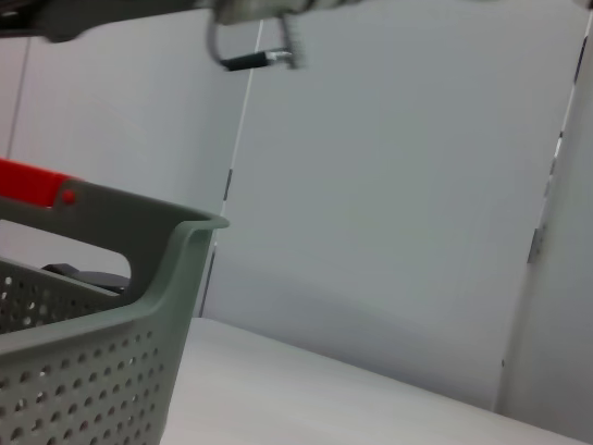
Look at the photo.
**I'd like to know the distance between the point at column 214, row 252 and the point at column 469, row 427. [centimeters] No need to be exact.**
39

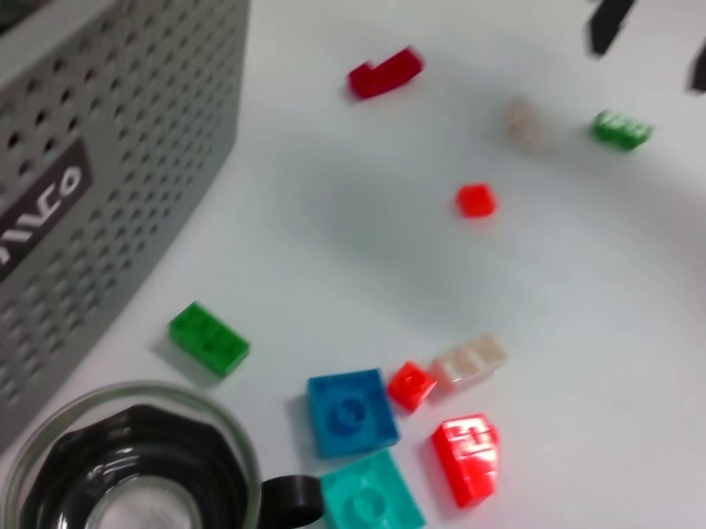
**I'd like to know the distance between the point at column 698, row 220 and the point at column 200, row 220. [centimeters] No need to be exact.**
28

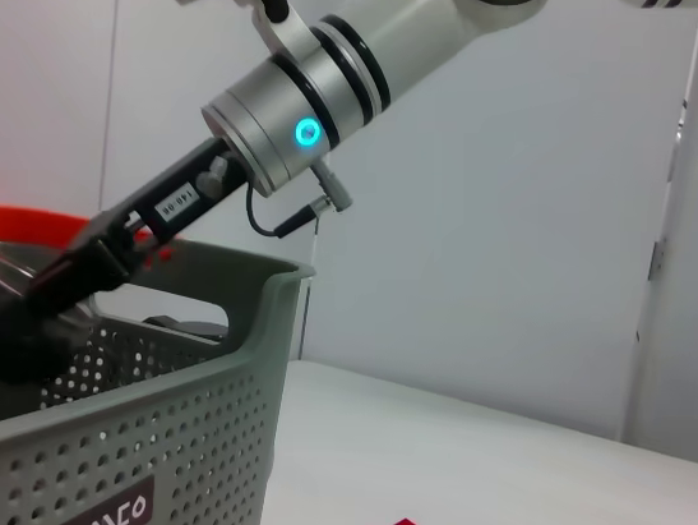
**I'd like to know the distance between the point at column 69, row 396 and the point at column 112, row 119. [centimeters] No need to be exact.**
23

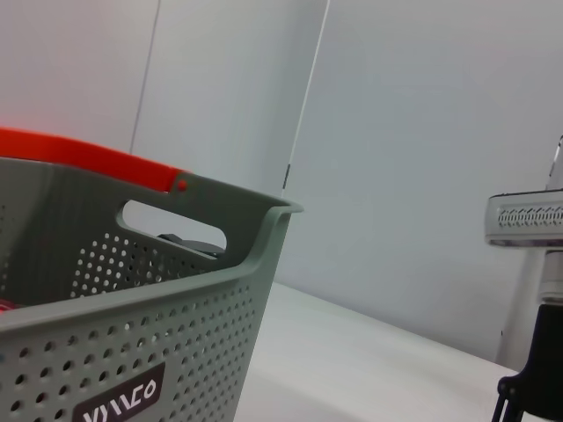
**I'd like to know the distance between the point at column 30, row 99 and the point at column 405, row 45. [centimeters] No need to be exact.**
60

